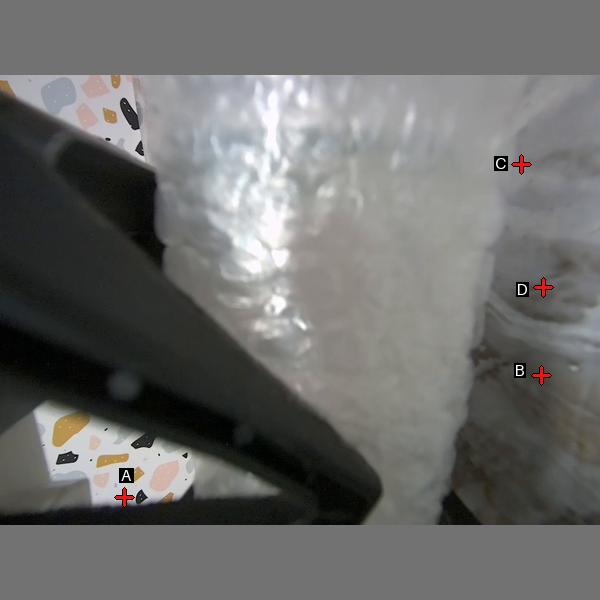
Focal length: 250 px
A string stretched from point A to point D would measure 72.1 centimetres.
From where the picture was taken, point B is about 6.2 centimetres away.
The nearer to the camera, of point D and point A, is point D.
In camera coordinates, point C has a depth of 6.1 centimetres.
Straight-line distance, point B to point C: 5.1 centimetres.
